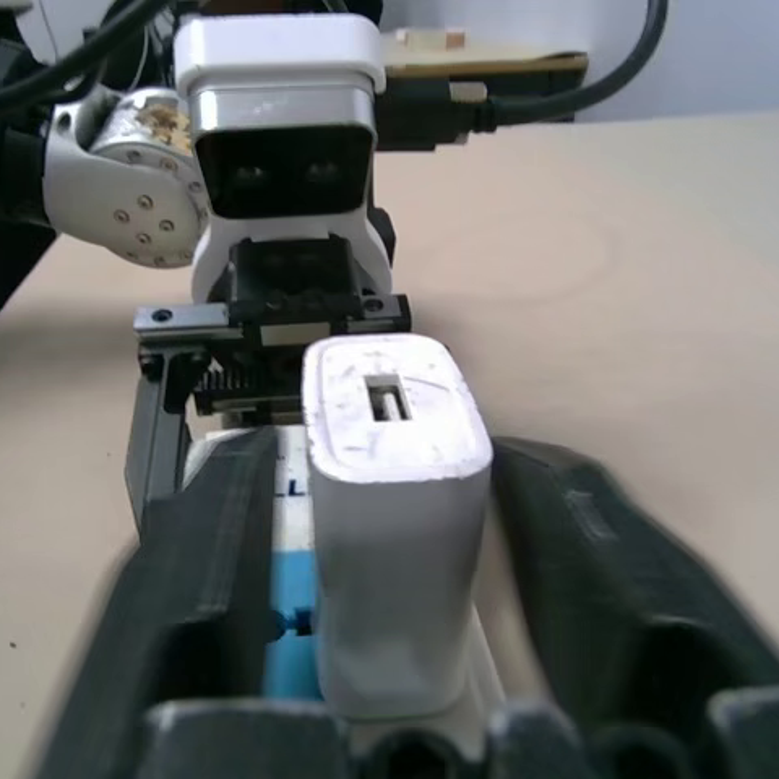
Question: What width must the gripper clear to close on the white charger at (400, 450)? Round it.
Answer: 1 inch

Question: How far is the white charger at (400, 450) from me, looking through this camera?
A. 2 inches B. 3 inches
Answer: B.

